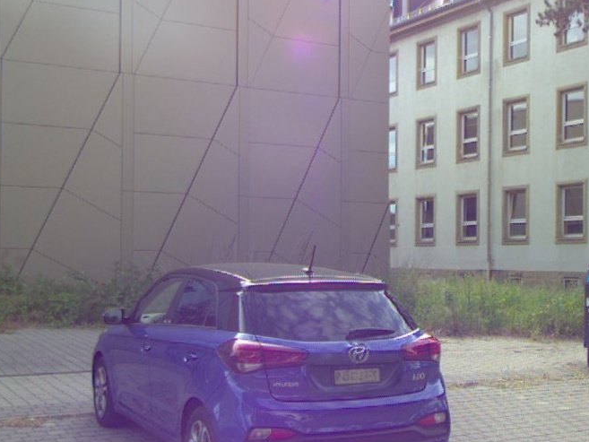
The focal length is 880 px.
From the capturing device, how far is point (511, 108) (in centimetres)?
3682

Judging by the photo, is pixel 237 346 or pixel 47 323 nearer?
pixel 237 346

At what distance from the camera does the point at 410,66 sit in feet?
135

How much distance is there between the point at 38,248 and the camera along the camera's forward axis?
711 inches

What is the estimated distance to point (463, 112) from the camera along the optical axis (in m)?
42.7

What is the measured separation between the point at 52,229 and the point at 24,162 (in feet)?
4.56

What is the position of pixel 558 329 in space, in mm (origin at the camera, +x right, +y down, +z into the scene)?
(4802, 1896, 15838)

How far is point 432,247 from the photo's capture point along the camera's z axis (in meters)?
39.5

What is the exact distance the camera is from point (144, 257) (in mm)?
18106

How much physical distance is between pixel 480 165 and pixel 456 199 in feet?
7.04

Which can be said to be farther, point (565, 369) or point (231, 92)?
point (231, 92)

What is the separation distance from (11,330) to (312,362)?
951 cm

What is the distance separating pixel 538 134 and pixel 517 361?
2359 centimetres

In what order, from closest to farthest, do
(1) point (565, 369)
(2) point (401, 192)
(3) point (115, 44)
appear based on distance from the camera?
(1) point (565, 369) → (3) point (115, 44) → (2) point (401, 192)

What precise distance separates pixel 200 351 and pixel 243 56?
1538 cm

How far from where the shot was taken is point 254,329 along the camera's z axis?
5.43 m

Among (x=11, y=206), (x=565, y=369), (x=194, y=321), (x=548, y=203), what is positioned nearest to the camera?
(x=194, y=321)

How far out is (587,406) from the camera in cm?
889

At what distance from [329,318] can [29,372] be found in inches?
224

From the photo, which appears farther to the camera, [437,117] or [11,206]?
[437,117]

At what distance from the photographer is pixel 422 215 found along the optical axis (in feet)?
135

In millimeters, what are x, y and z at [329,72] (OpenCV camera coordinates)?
(866, -3453, 21527)

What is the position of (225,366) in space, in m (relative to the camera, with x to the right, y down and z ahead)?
(-0.42, 0.86, 5.39)
